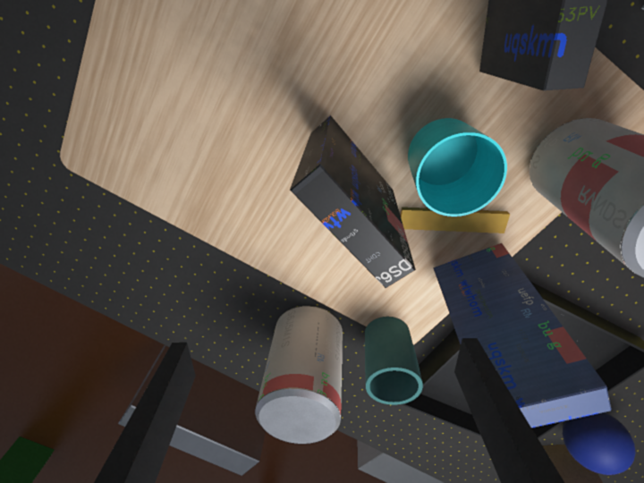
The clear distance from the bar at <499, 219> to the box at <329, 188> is 2 centimeters.
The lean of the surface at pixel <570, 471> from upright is 0 degrees.
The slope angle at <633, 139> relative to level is 90 degrees.
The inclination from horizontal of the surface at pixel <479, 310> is 90 degrees.
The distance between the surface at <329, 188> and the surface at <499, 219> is 20 centimeters.
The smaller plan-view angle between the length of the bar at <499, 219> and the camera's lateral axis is 1 degree.
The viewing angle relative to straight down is 31 degrees.
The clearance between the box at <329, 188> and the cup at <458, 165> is 2 centimeters.
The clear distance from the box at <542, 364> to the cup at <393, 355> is 6 centimeters.
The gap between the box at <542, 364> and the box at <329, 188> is 9 centimeters.
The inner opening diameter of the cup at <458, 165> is 6 centimeters.
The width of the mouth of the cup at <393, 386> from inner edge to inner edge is 5 centimeters.
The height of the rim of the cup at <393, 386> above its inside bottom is 6 centimeters.
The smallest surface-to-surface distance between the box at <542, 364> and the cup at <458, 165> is 7 centimeters.
